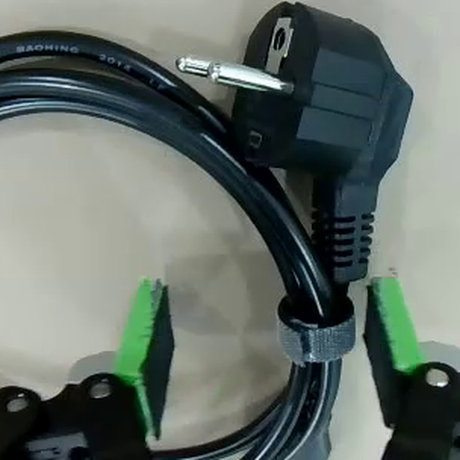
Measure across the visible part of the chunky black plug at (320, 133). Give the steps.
True size ≈ 3.5 cm
Edge pixels: (274, 167), (399, 76)
Size in the image = √((399 - 274)² + (167 - 76)²) = 155 px
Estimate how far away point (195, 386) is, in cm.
17.1
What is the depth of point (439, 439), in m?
0.09
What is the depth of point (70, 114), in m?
0.14
